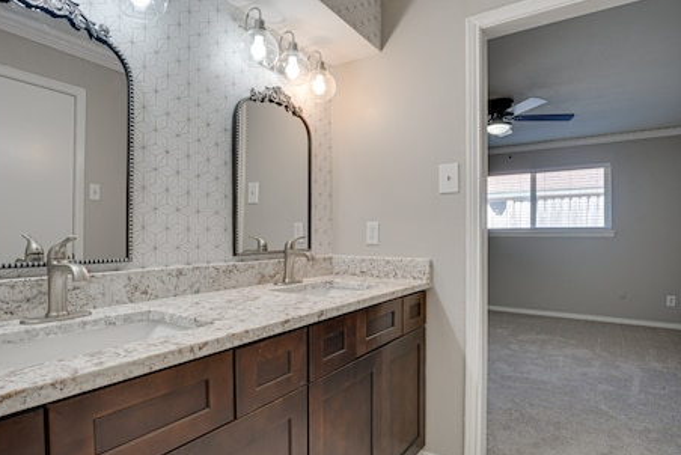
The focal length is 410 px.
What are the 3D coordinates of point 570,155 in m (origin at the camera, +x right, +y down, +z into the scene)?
(2.93, -0.91, 5.38)

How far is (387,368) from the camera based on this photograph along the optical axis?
5.29 ft

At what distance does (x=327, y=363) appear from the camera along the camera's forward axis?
126 centimetres

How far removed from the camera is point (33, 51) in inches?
42.8

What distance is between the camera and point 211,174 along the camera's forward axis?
62.2 inches

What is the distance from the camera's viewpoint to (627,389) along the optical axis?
298 centimetres

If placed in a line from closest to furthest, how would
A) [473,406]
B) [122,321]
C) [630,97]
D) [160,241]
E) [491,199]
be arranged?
1. [122,321]
2. [160,241]
3. [473,406]
4. [630,97]
5. [491,199]

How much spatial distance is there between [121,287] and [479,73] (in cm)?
169

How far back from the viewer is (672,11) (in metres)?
2.36

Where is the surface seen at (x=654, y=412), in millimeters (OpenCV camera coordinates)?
(1956, 1158, 2610)

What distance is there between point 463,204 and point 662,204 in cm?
436

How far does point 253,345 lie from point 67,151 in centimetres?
80

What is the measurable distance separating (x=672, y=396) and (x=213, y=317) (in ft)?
10.7

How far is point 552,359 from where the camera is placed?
12.0 ft

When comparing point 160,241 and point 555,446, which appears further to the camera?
point 555,446

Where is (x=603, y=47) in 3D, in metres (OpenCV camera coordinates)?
(1.71, -1.18, 2.78)

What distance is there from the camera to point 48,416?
61 centimetres

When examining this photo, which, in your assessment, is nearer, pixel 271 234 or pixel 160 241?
pixel 160 241

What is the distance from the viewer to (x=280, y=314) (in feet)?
3.72

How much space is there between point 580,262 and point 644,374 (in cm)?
224

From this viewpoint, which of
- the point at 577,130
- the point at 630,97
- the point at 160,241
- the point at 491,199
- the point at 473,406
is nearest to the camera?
the point at 160,241

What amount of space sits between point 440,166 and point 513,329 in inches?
139
